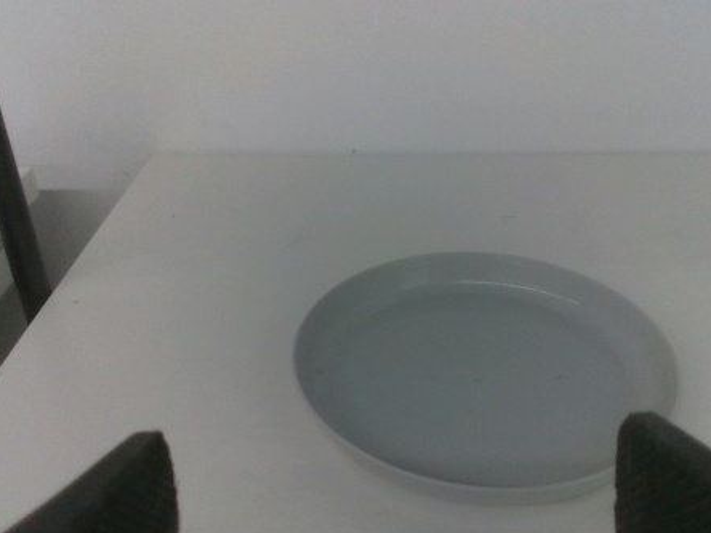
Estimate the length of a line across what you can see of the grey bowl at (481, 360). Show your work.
Real span ~ 18.7 cm
Opposite edges: (294, 349), (672, 403)
Span in pixels = sqrt((672 - 294)**2 + (403 - 349)**2) = 382 px
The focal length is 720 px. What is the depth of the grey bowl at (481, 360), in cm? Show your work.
Distance from the camera = focal length * real span / span in pixels = 720 * 18.7 / 382 = 35.2 cm
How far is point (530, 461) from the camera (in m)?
0.323
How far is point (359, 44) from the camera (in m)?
0.587
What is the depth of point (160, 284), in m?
0.460
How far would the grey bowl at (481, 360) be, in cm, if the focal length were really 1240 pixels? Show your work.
Distance from the camera = focal length * real span / span in pixels = 1240 * 18.7 / 382 = 60.7 cm
